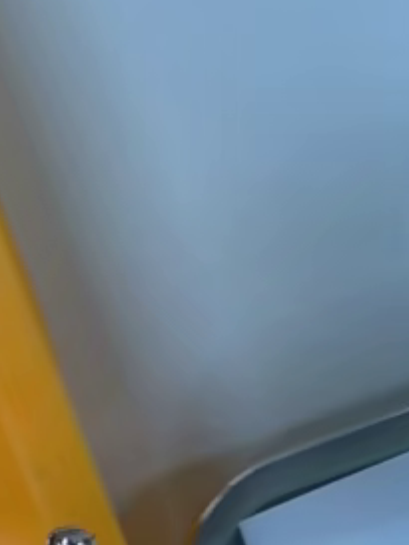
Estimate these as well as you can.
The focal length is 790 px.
(1) Could you check if the spot at pixel (132, 292) is closer to the camera than 60 cm? Write 1 for yes and 0 for no.
Solution: 1
(2) Please estimate how far the spot at pixel (346, 430) lies from the spot at pixel (132, 292). (Unit: centimetres)
Solution: 7.5
(3) What's the depth to the spot at pixel (382, 520), in centimetres?
Solution: 26.2
(4) Tell me how far into the scene the spot at pixel (366, 122) sits, measured from the camera. (Unit: centimetres)
Solution: 25.0
(5) Distance of the spot at pixel (346, 430) from the lens, in centimetres?
Solution: 23.2
